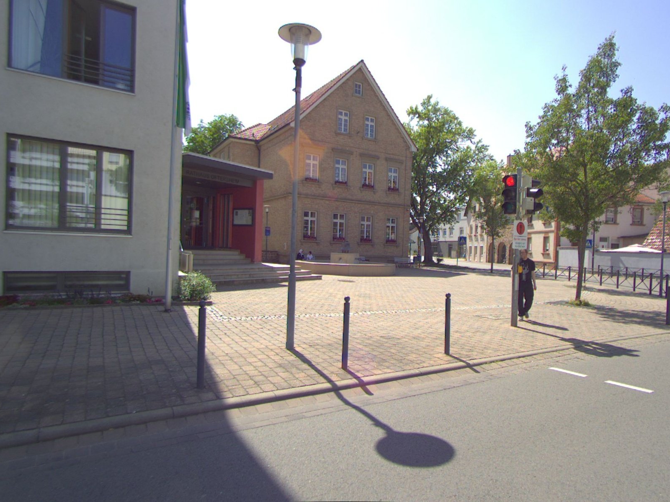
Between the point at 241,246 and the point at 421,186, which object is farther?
the point at 421,186

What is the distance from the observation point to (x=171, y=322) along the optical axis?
7337 millimetres

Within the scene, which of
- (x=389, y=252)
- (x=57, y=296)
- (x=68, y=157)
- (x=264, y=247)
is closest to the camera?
(x=57, y=296)

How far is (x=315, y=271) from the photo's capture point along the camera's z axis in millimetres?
20748

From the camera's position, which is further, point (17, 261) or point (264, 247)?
point (264, 247)

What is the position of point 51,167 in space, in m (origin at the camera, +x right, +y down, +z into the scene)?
(-6.46, -1.84, 9.64)

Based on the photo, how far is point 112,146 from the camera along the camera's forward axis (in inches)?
390

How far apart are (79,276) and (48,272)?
2.00 ft

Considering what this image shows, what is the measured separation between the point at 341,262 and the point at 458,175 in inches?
1109

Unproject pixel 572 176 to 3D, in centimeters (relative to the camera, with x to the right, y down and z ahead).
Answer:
(749, -226, 1281)

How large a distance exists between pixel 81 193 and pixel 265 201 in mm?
24086

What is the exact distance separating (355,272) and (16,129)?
15865 millimetres

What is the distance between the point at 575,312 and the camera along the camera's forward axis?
10.6 meters

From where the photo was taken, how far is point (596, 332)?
314 inches

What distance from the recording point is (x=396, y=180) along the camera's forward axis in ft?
114

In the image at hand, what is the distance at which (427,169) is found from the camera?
39905 mm

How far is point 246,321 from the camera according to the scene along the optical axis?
25.0 ft

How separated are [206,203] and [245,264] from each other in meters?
6.09

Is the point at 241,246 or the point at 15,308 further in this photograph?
the point at 241,246

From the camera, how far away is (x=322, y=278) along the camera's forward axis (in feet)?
54.7

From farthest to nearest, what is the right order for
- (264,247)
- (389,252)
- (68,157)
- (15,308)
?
(389,252) > (264,247) > (68,157) > (15,308)

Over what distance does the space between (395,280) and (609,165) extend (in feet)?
29.0

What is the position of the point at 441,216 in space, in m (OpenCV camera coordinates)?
(10.87, -3.36, 41.46)
